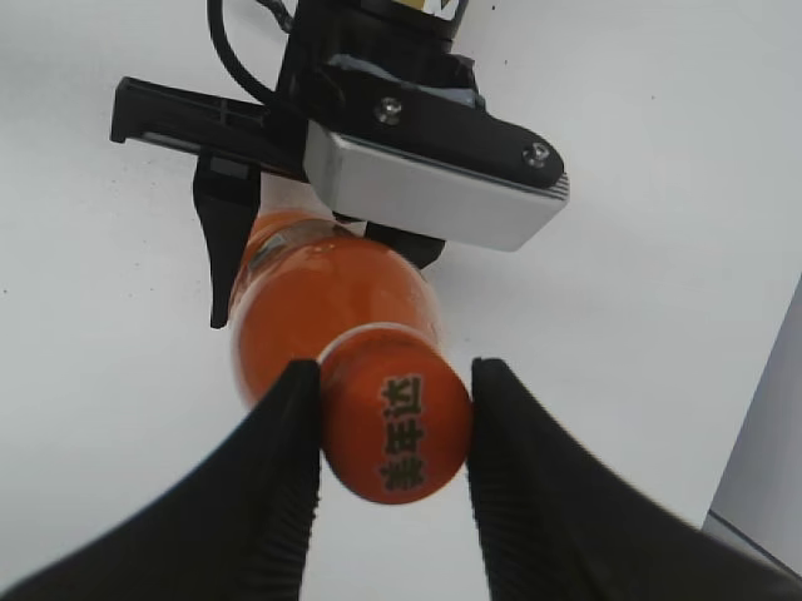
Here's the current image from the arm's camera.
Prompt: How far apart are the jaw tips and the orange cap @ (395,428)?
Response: The orange cap @ (395,428) is 13 mm away.

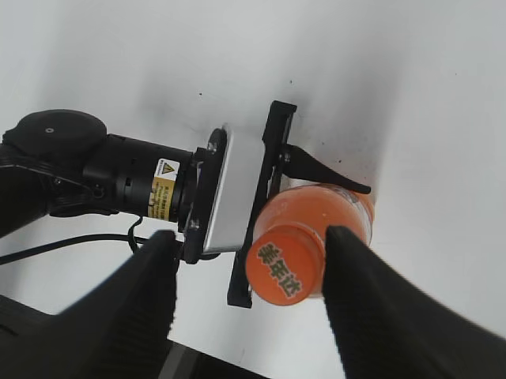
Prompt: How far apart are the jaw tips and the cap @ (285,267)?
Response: The cap @ (285,267) is 34 mm away.

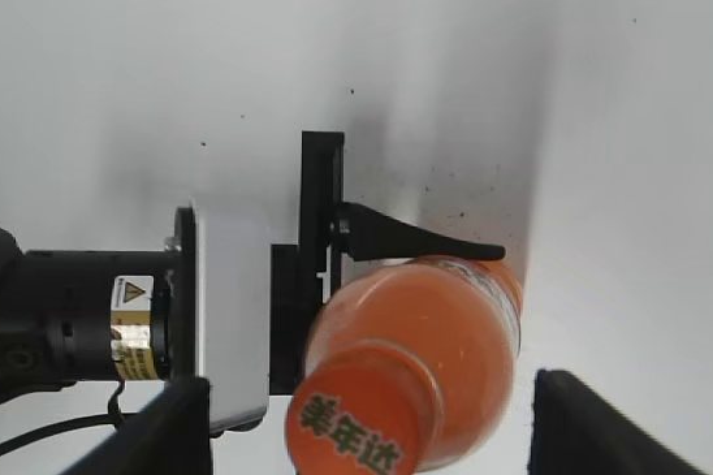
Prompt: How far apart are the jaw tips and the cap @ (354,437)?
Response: The cap @ (354,437) is 7 mm away.

